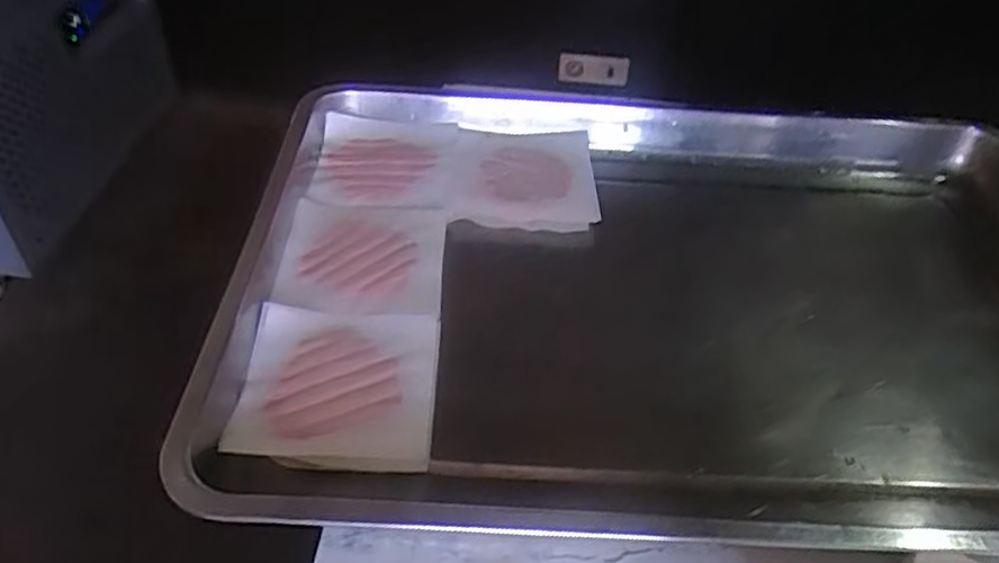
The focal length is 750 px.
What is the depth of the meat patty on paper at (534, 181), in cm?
61.1
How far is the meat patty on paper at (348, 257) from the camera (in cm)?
52.1
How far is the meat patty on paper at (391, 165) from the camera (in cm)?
60.0
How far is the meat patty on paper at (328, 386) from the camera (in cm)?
44.7
